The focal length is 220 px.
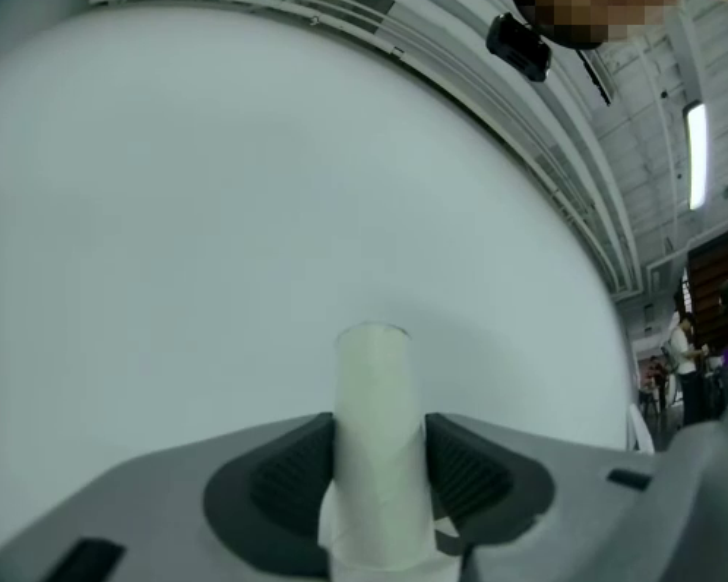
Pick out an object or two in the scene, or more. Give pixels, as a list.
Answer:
- pale wall (135, 224)
- old roll (377, 398)

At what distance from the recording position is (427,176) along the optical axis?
46.6cm

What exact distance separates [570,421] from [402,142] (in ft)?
2.930

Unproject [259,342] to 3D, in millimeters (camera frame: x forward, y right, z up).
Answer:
(203, -102, -49)

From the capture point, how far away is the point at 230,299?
20.6 centimetres

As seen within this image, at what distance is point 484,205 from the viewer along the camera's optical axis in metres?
0.559

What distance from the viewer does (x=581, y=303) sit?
31.66 inches

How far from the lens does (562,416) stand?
0.393m

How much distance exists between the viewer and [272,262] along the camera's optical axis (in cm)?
23.9

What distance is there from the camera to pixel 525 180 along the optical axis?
3.433 feet

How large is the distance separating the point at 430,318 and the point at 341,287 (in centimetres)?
13.6

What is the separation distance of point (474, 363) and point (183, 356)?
0.371 metres

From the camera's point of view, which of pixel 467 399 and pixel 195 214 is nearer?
pixel 195 214

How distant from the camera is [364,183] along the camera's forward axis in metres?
0.356

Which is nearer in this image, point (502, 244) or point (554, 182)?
point (502, 244)

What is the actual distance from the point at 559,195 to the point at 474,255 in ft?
4.785

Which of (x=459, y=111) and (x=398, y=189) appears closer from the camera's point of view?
(x=398, y=189)

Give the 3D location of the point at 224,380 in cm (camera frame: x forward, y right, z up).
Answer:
(17.6, -12.9, -7.9)
